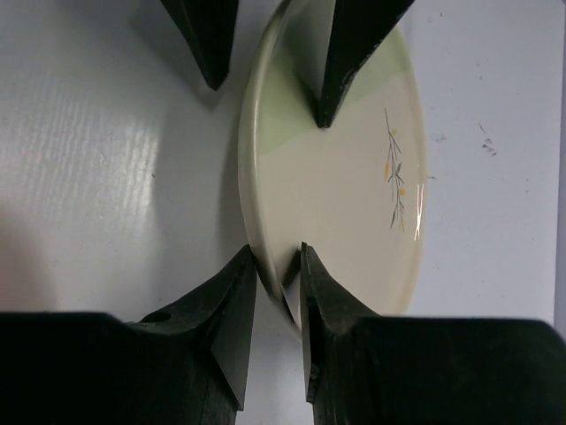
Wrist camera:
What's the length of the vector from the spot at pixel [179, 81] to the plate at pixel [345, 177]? 0.104 m
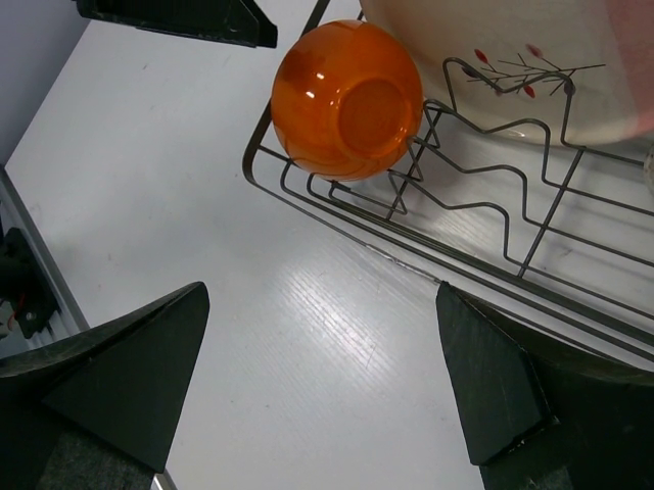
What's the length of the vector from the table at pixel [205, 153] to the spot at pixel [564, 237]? 0.390 m
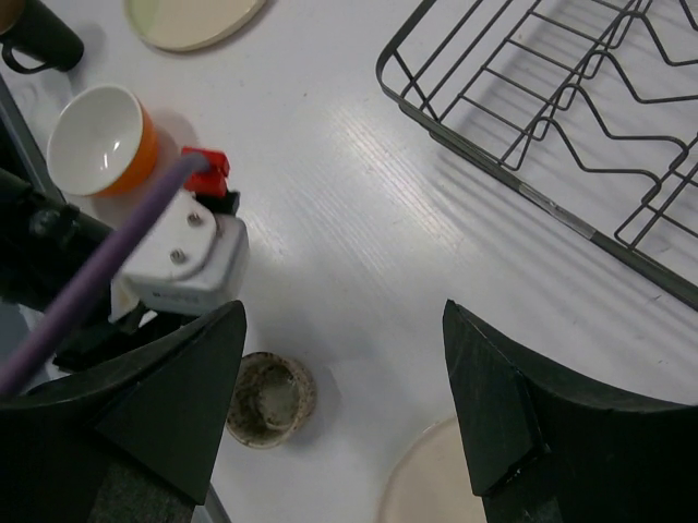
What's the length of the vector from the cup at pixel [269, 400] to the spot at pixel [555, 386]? 0.319 m
